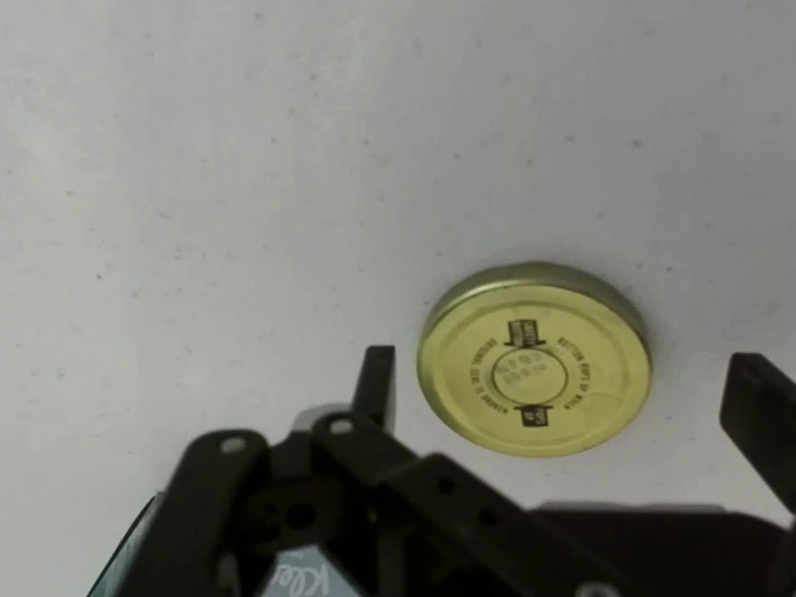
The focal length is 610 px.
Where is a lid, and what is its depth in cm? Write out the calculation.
Location: (531, 363)
Opposite edges: (418, 359), (648, 359)
Size in the image = 648 - 418 = 230 px
Physical size: about 6.5 cm
Depth = focal length * physical size / size in the image = 610 * 6.5 / 230 = 17.2 cm
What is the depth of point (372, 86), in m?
0.142
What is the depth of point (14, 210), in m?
0.176
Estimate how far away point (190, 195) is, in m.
0.166
